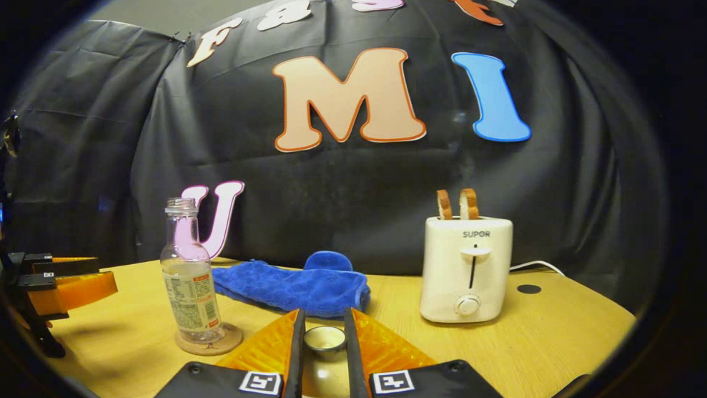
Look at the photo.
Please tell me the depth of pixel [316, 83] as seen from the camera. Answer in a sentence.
The z-distance from the camera to pixel [316, 83] is 59.0 centimetres.
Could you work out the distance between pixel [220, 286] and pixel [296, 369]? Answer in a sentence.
The direct distance between pixel [220, 286] and pixel [296, 369] works out to 42.9 centimetres.
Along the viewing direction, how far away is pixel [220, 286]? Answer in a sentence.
Pixel [220, 286] is at a depth of 38.7 centimetres.
